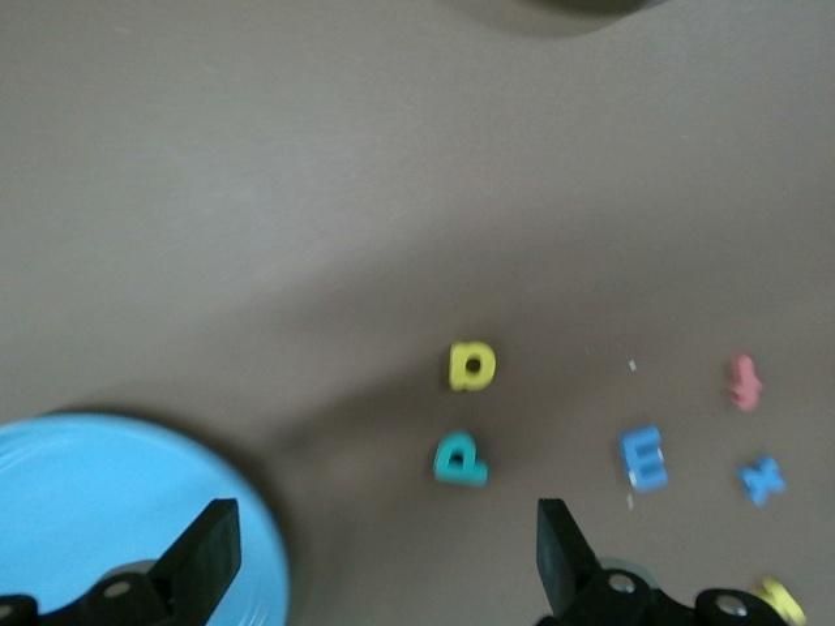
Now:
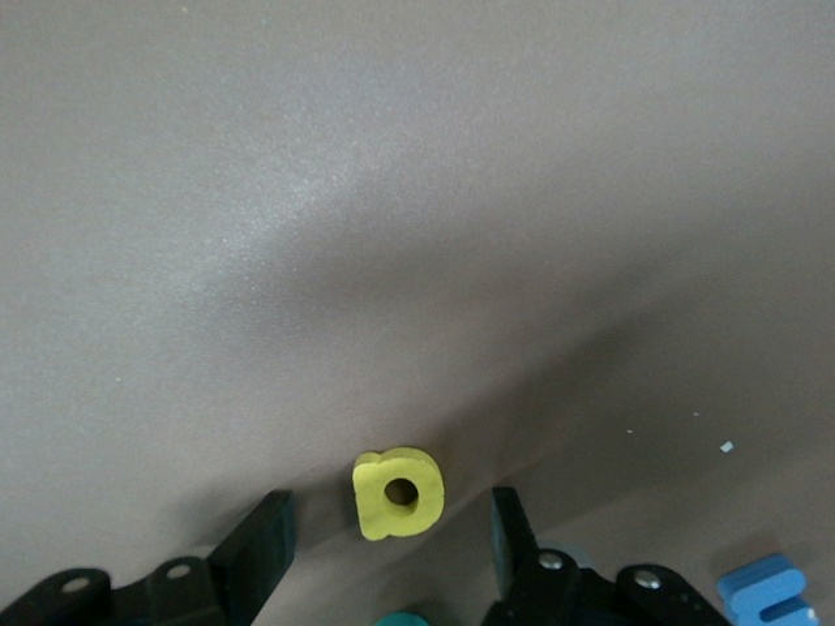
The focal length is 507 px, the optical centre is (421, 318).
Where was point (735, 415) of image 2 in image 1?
[639, 354]
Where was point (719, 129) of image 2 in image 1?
[650, 207]
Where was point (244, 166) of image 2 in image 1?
[417, 188]
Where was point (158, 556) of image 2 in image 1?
[331, 392]
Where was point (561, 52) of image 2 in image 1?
[581, 157]
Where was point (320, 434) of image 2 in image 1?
[430, 335]
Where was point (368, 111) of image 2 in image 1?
[483, 170]
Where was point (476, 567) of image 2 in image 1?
[498, 420]
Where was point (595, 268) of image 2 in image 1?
[581, 267]
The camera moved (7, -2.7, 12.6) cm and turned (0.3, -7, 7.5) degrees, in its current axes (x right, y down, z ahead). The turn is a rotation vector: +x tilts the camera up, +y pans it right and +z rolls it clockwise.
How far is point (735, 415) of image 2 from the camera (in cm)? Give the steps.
Match in image 1: (639, 354)
Lens distortion: small
Without the rotation = (639, 354) rotated by (-0.3, 7, -7.5) degrees = (720, 324)
Disparity in y = 324 − 415 = -91 px
Pixels from centre = 324 − 318 = 6 px
Depth = (focal length × move down − pixels from centre × move ahead) / disparity = (507 × (-2.7) − 6 × 12.6) / (-91) = (-1368.9 − 75.6) / (-91) = -1444.5 / (-91) = 15.9 cm
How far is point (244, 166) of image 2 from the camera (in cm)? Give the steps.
Match in image 1: (417, 188)
Lens distortion: small
Without the rotation = (417, 188) rotated by (-0.3, 7, -7.5) degrees = (462, 188)
Disparity in x = 462 − 244 = 218 px
Pixels from centre = 462 − 421 = 41 px
Depth = (focal length × move right − pixels from centre × move ahead) / disparity = (507 × 7 − 41 × 12.6) / 218 = (3549 − 516.6) / 218 = 3032.4 / 218 = 13.9 cm
